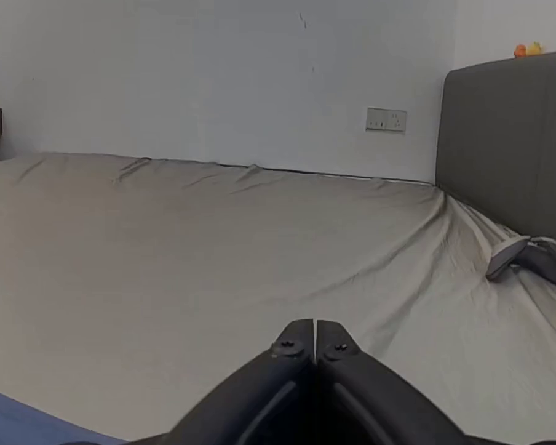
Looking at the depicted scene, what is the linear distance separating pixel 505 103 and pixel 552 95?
223mm

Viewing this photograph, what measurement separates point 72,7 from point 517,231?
201.8 centimetres

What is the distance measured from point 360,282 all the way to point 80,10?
66.91 inches

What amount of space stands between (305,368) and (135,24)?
5.450 ft

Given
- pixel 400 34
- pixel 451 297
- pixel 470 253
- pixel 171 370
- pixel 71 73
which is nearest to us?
pixel 171 370

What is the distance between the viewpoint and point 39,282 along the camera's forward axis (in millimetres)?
513

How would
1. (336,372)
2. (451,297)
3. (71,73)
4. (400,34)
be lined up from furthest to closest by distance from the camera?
(71,73) > (400,34) > (451,297) > (336,372)

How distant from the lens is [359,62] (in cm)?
132.7

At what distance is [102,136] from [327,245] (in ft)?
4.20

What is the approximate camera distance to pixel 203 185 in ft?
3.85

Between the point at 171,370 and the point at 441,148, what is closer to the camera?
the point at 171,370

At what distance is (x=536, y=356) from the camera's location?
0.38 meters

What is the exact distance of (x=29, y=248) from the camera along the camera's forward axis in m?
0.62

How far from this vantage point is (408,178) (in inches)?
58.30

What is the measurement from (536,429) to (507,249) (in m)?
0.38

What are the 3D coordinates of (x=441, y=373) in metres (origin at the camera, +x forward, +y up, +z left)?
(0.378, -0.193, -0.195)

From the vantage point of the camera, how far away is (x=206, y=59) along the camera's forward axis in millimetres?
1362

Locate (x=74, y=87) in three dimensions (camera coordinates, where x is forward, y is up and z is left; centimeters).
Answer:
(142.5, 60.8, 100.2)

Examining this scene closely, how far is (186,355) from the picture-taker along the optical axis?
0.41 meters

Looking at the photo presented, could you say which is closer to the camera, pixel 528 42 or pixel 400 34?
pixel 528 42

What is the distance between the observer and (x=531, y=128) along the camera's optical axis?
0.71 metres

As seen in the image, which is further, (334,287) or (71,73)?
(71,73)

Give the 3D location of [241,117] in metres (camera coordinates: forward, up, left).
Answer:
(1.439, 0.444, 0.162)
